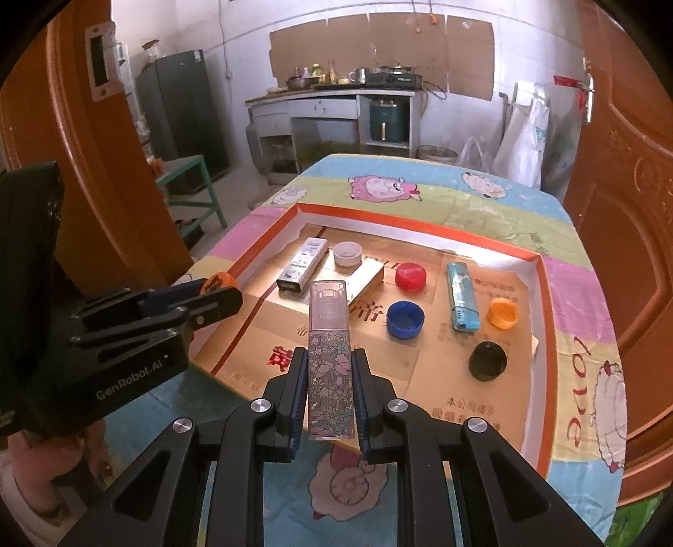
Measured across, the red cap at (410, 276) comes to 2.9 centimetres.
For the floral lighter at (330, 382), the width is 1.8 centimetres.
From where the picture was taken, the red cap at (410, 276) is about 23.3 centimetres away.
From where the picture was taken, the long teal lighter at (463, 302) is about 20.2 centimetres away.
